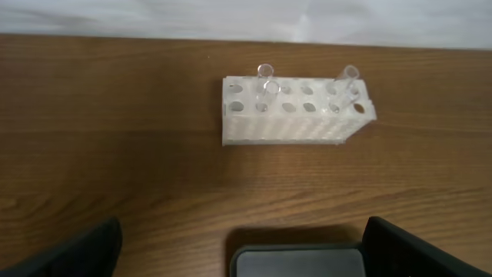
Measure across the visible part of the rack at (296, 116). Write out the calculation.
Real size: about 18.1 cm
Opposite edges: (222, 104), (372, 103)
Apparent size = sqrt((372 - 222)^2 + (104 - 103)^2) = 150 px
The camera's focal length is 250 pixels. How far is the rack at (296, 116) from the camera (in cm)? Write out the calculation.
Depth = focal length * real size / apparent size = 250 * 18.1 / 150 = 30.2 cm
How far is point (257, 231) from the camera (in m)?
0.319
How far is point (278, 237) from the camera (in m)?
0.318
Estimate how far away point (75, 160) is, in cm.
33.3
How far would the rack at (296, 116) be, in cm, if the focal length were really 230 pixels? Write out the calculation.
Depth = focal length * real size / apparent size = 230 * 18.1 / 150 = 27.8 cm
